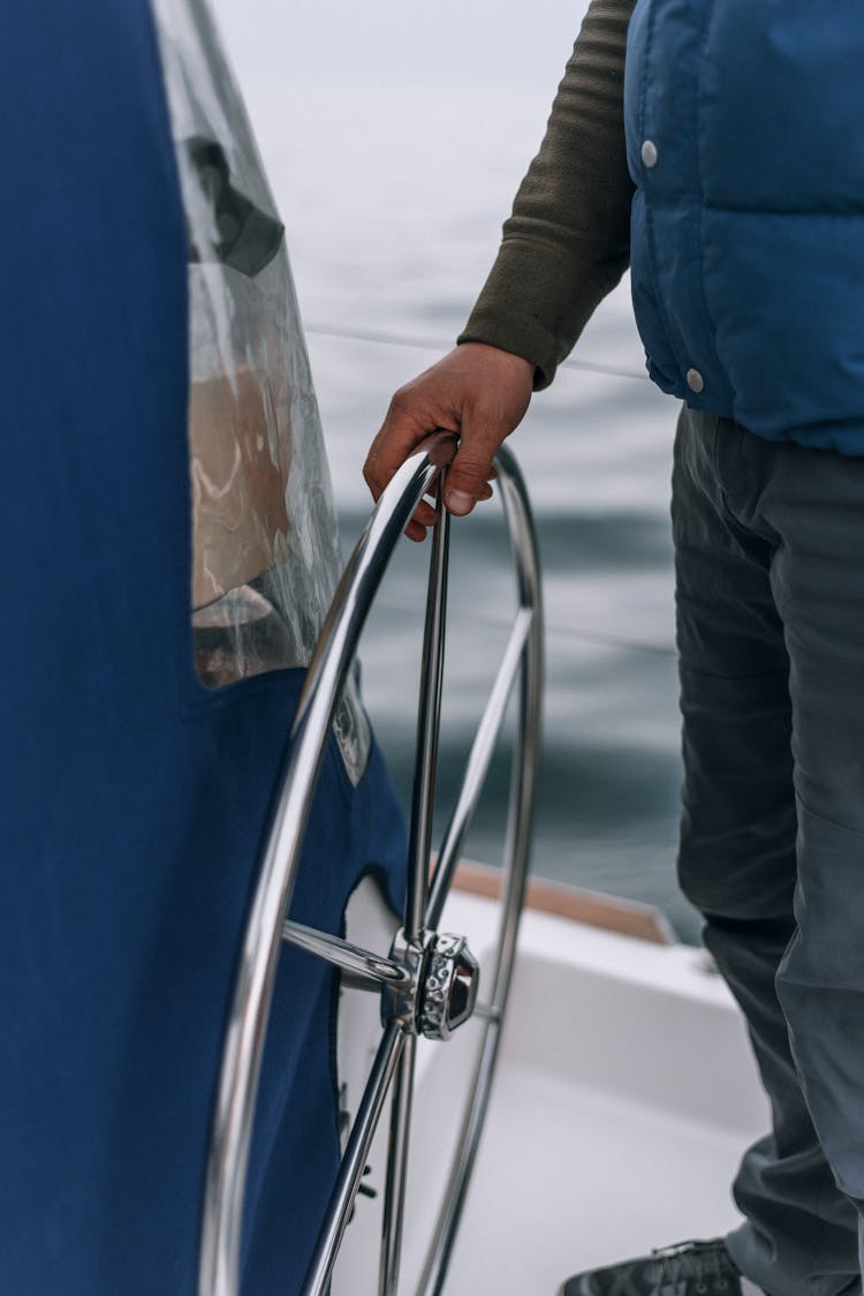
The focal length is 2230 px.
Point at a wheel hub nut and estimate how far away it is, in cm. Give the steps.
Pixel: (447, 986)
Edge pixels: (439, 1038), (456, 936)
Size in pixels = sqrt((456 - 439)**2 + (1038 - 936)**2) = 103 px
Real size ~ 8.2 cm
Depth = focal length * real size / size in pixels = 2230 * 8.2 / 103 = 177.5 cm
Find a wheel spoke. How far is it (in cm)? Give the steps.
Pixel: (427, 729)
Edge pixels: (412, 939), (444, 476)
Size in pixels = sqrt((444 - 412)**2 + (939 - 476)**2) = 464 px
Real size ~ 36.1 cm
Depth = focal length * real size / size in pixels = 2230 * 36.1 / 464 = 173.5 cm
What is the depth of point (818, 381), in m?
1.618
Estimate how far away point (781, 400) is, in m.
1.650
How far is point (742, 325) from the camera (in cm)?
165.5
